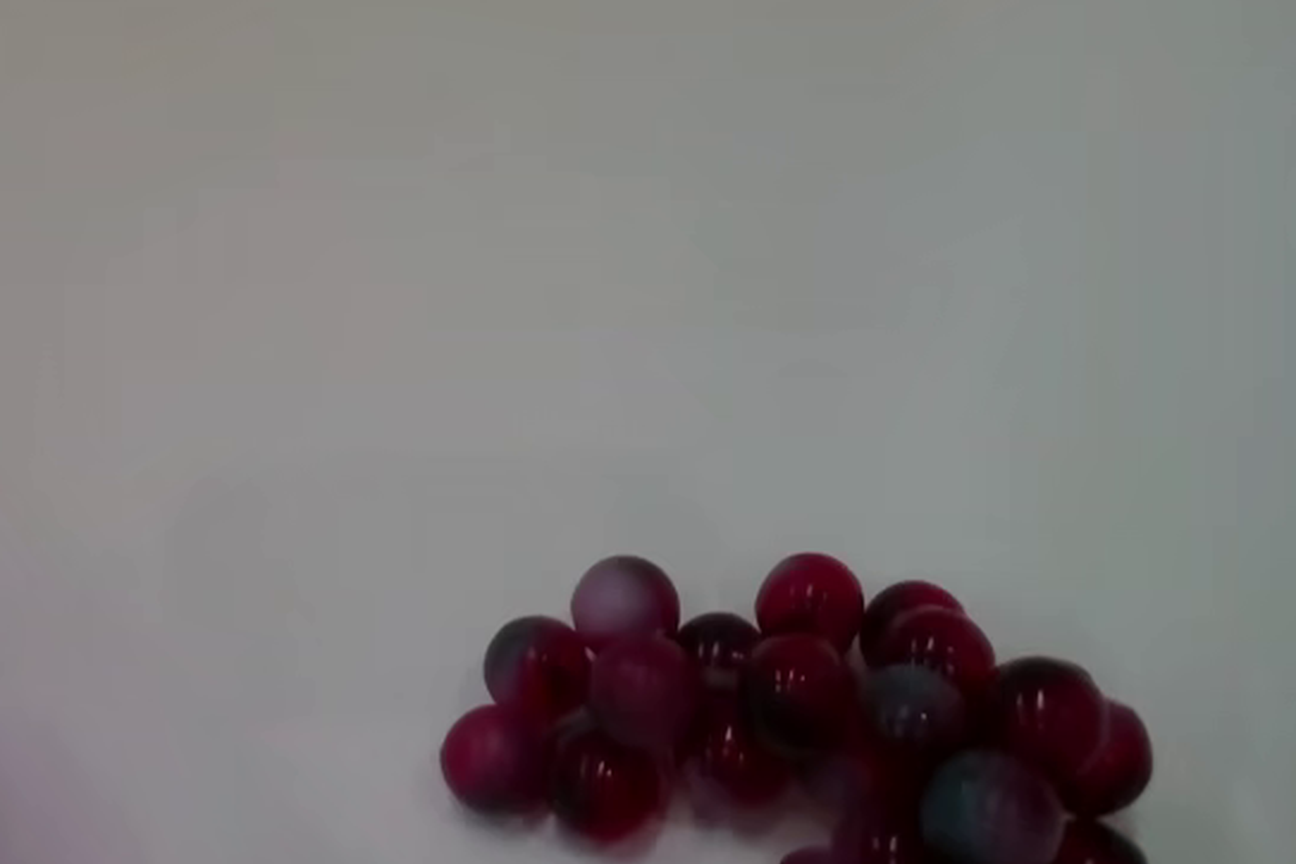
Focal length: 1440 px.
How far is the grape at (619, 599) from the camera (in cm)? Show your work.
Actual size ≈ 1.8 cm
Edges: (571, 609), (674, 589)
Apparent size = √((674 − 571)² + (609 − 589)²) = 105 px
Depth = focal length × actual size ÷ apparent size = 1440 × 1.8 ÷ 105 = 24.7 cm
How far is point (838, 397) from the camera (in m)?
0.303
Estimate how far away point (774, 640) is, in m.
0.226
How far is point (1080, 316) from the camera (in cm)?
31.3
